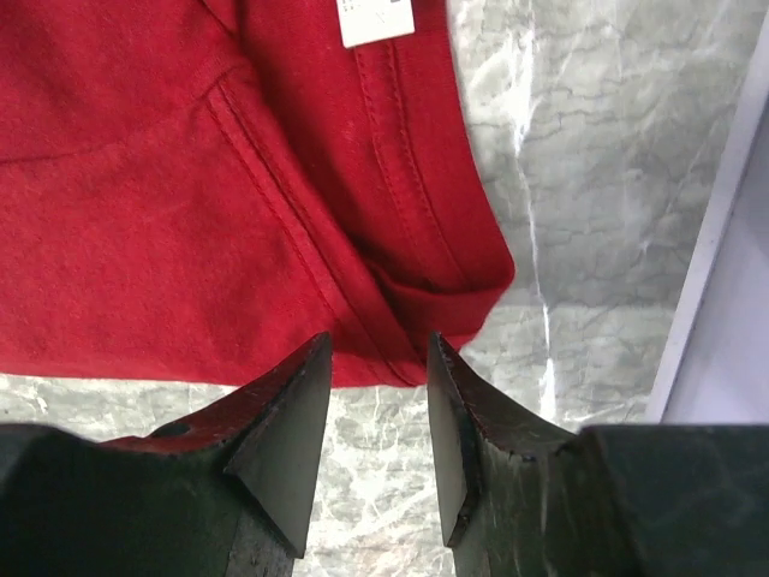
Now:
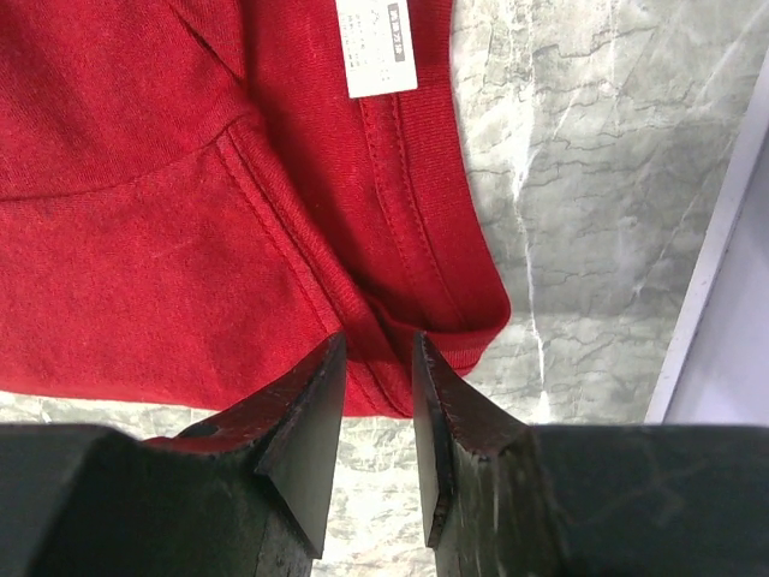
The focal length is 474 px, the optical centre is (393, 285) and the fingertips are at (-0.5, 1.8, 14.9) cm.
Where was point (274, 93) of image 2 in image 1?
[267, 47]
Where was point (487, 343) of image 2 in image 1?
[491, 305]
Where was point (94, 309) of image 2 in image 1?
[85, 279]
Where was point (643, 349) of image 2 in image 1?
[650, 310]
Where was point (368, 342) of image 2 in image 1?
[368, 309]
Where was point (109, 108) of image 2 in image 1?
[96, 65]
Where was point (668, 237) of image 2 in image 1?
[675, 190]
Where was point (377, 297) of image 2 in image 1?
[377, 261]
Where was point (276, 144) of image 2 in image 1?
[270, 100]
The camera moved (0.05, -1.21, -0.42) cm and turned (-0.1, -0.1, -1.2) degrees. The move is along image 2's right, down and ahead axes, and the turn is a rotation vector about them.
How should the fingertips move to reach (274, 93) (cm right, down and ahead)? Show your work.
In image 1: (267, 47)
Lens distortion: small
Corrected for the turn = (267, 47) rotated by (0.1, 0.1, 1.2) degrees = (273, 43)
Parallax in y = 43 − 93 = -50 px
Pixels from centre = 43 − 285 = -242 px
Depth = (focal length × move down − pixels from centre × move ahead) / parallax = (474 × (-1.21) − (-242) × (-0.42)) / (-50) = (-573.54 − 101.64) / (-50) = -675.18 / (-50) = 13.5 cm
Right of the camera = (x − centre x) × depth / focal length = (274 − 393) × 13.5 / 474 = -3.4 cm
Down from the camera = (y − centre y) × depth / focal length = (93 − 285) × 13.5 / 474 = -5.5 cm
From the fingertips = (right, down, depth) − fingertips = (-3.4, -5.5, 13.5) − (-0.5, 1.8, 14.9) = (-2.9, -7.3, -1.4) cm
Between the fingers? no
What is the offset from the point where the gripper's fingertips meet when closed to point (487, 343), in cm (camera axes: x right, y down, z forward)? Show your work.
In image 1: (491, 305)
Lens distortion: small
Corrected for the turn = (491, 305) rotated by (0.1, 0.1, 1.2) degrees = (491, 306)
Parallax in y = 306 − 343 = -37 px
Pixels from centre = 306 − 285 = 21 px
Depth = (focal length × move down − pixels from centre × move ahead) / parallax = (474 × (-1.21) − 21 × (-0.42)) / (-37) = (-573.54 − (-8.82)) / (-37) = -564.72 / (-37) = 15.3 cm
Right of the camera = (x − centre x) × depth / focal length = (487 − 393) × 15.3 / 474 = 3.0 cm
Down from the camera = (y − centre y) × depth / focal length = (343 − 285) × 15.3 / 474 = 1.9 cm
From the fingertips = (right, down, depth) − fingertips = (3.0, 1.9, 15.3) − (-0.5, 1.8, 14.9) = (3.5, 0.1, 0.4) cm
Between the fingers? maybe
